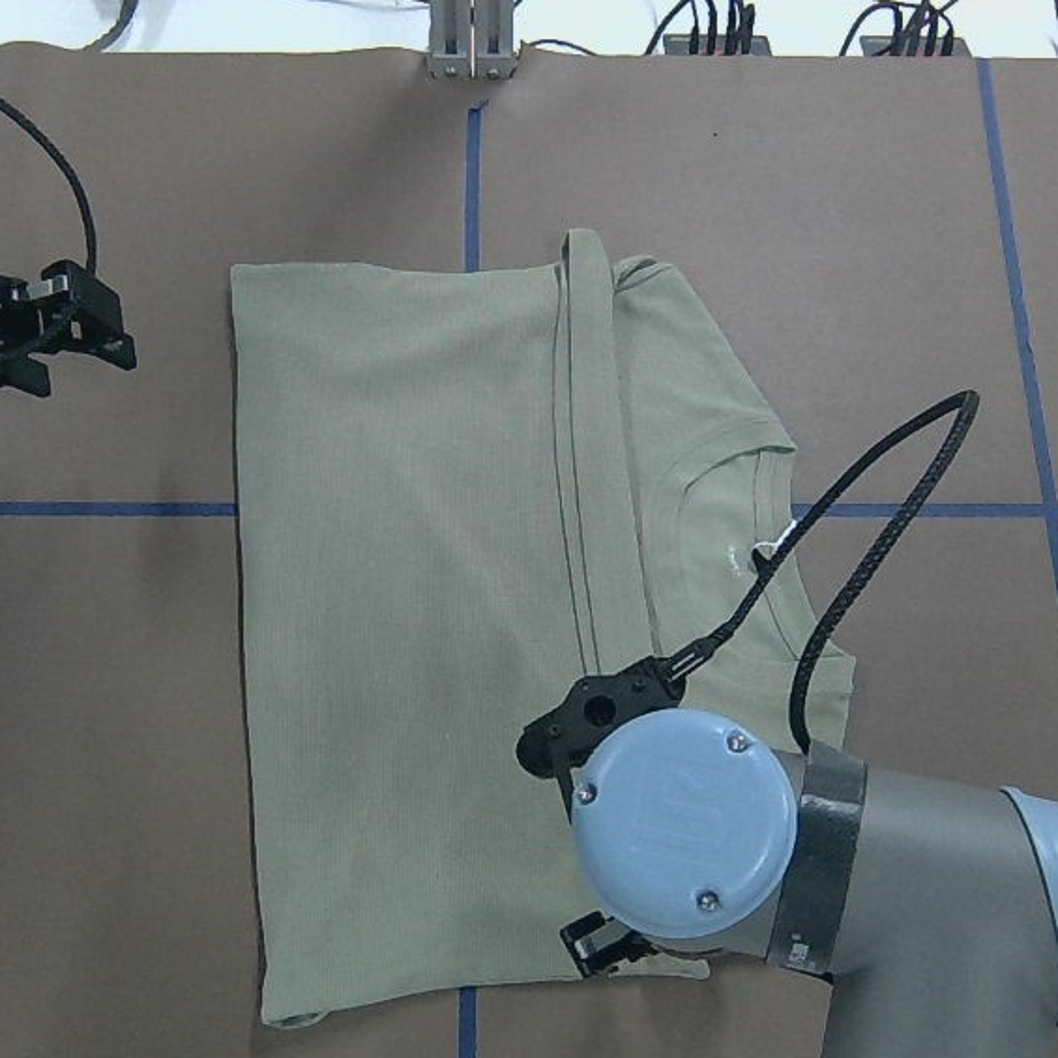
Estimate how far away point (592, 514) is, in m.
0.892
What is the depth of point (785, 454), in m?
0.911
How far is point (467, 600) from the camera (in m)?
0.862
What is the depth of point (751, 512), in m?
0.890
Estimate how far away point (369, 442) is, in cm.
90.2
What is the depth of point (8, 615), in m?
0.865
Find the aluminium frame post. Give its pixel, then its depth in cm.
(470, 36), 99.1 cm
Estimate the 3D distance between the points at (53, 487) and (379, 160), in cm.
35.9
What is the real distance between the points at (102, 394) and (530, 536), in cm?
32.4
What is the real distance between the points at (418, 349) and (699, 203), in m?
0.252
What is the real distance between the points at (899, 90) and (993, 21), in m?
0.260
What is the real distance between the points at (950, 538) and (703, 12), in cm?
56.1
